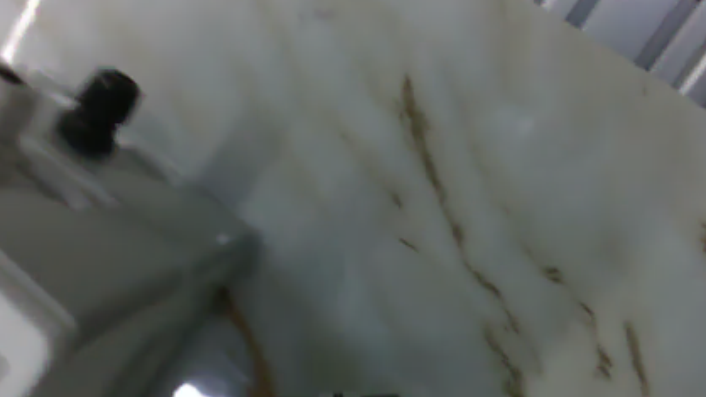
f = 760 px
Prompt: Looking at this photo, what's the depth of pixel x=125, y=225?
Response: Pixel x=125, y=225 has a depth from the camera of 310 millimeters.

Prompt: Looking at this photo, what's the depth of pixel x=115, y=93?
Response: Pixel x=115, y=93 has a depth from the camera of 342 millimeters.

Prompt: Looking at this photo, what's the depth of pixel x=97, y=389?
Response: Pixel x=97, y=389 has a depth from the camera of 330 millimeters.

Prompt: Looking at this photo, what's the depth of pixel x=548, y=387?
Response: Pixel x=548, y=387 has a depth from the camera of 404 millimeters.

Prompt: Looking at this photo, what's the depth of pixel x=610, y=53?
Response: Pixel x=610, y=53 has a depth from the camera of 379 millimeters.

